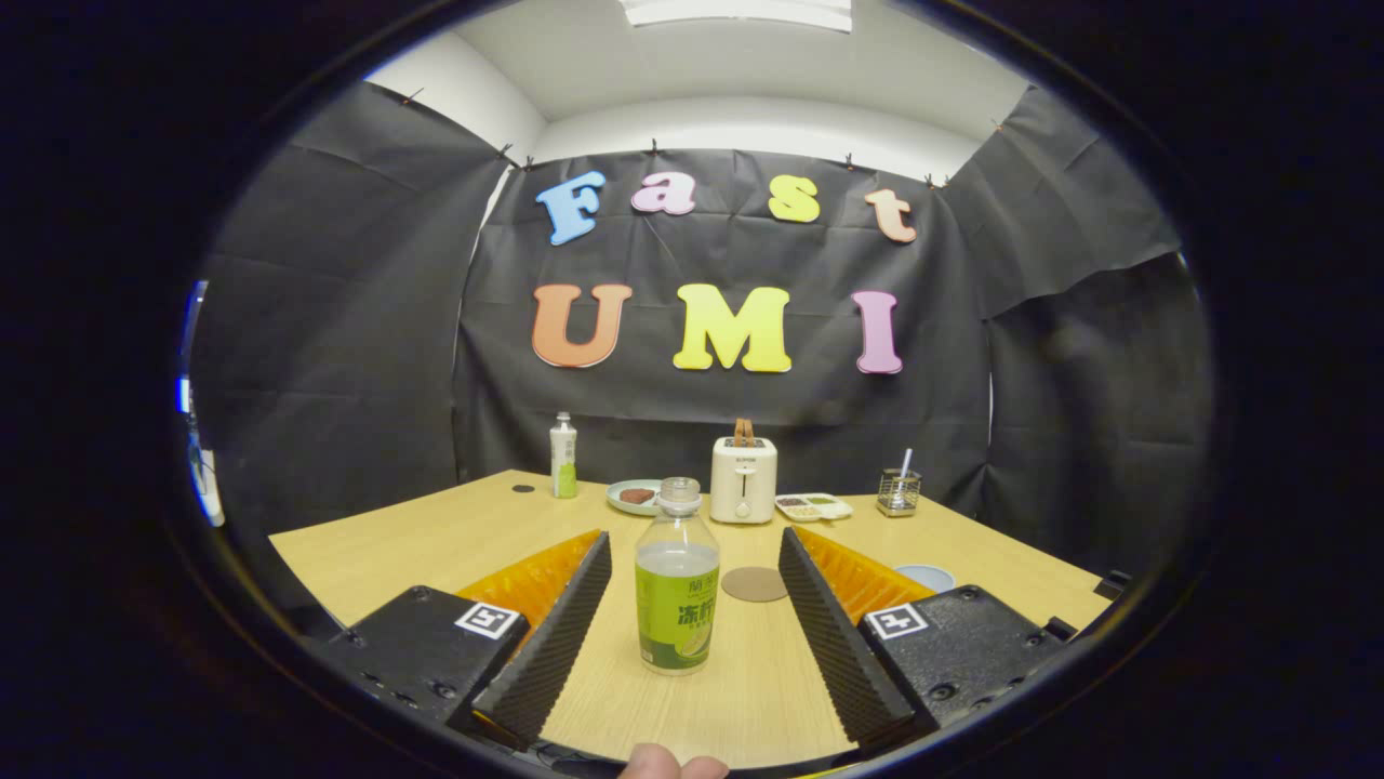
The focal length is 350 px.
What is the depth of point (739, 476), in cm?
60.3
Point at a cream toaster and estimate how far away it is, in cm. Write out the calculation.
Position in the image: (744, 479)
Edges: (712, 477), (775, 479)
Size in pixels = √((775 − 712)² + (479 − 477)²) = 63 px
Actual size ≈ 11.6 cm
Distance from the camera = focal length × actual size / size in pixels = 350 × 11.6 / 63 = 64.4 cm
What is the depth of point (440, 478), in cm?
76.4
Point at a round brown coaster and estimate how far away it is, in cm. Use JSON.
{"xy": [754, 584], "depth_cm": 36.4}
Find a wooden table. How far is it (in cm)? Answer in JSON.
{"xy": [433, 541], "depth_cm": 34.7}
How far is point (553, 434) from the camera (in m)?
0.68
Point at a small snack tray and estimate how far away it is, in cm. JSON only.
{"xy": [813, 506], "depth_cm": 66.5}
